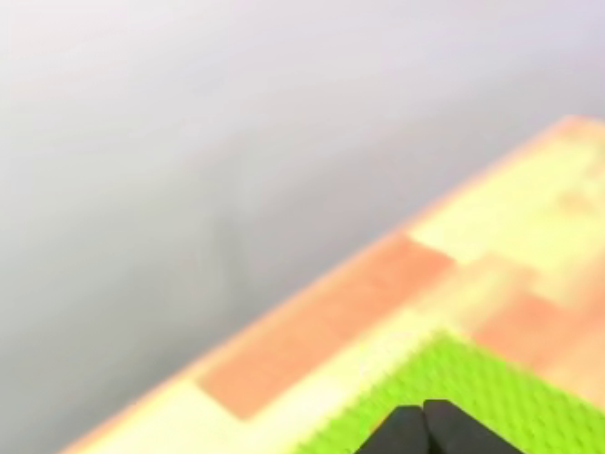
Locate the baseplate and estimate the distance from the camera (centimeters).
(578, 440), 48.9 cm

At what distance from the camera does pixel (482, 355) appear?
approx. 58.0 cm

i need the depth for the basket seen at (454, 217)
basket not visible

